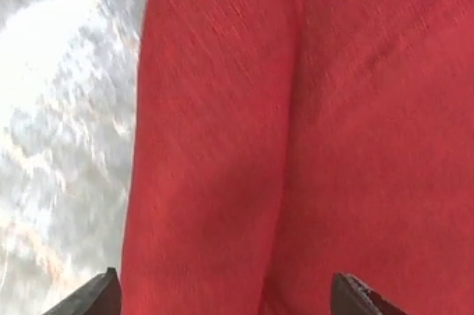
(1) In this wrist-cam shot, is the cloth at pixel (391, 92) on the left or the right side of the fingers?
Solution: right
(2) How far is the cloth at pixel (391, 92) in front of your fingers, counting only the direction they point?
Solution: 9.4 cm
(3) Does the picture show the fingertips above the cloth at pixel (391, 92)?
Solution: no
